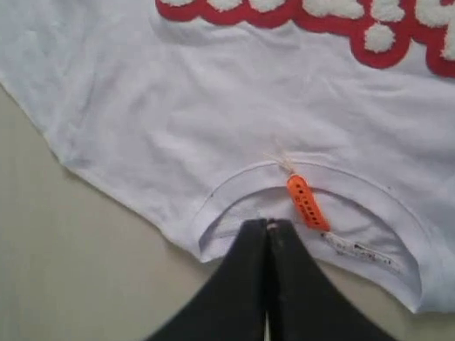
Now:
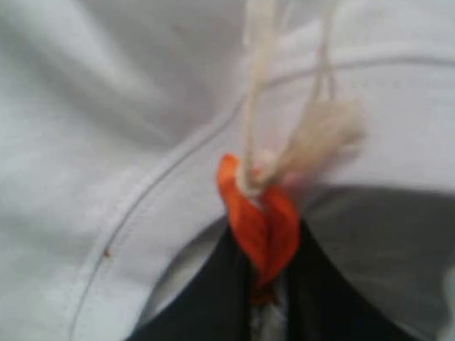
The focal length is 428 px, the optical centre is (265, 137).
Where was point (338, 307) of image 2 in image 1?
on the gripper
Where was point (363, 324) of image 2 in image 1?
on the gripper
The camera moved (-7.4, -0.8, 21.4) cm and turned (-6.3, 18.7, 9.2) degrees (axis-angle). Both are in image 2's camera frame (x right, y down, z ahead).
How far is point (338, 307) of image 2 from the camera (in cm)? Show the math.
Same point in image 1: it moves with the camera, so can't triangulate
Depth ~ 7.5 cm
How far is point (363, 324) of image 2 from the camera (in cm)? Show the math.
Same point in image 1: it moves with the camera, so can't triangulate
Depth ~ 7.0 cm
